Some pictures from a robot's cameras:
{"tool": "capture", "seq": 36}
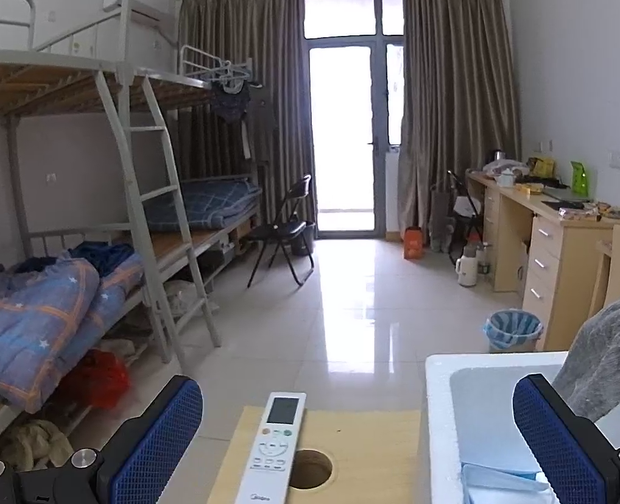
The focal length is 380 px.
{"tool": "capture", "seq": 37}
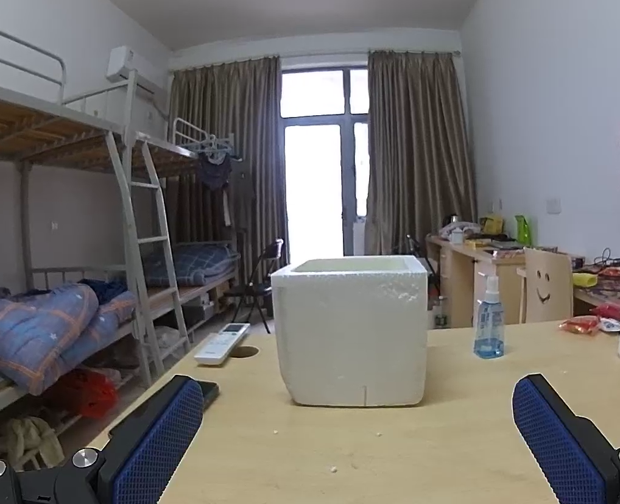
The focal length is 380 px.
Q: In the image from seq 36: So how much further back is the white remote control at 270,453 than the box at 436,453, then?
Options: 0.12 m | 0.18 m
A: 0.18 m
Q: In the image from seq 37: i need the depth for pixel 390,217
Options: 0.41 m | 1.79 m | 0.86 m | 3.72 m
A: 3.72 m
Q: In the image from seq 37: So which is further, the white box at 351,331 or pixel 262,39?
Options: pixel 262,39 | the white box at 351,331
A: pixel 262,39
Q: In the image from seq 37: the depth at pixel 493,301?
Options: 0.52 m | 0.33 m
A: 0.52 m
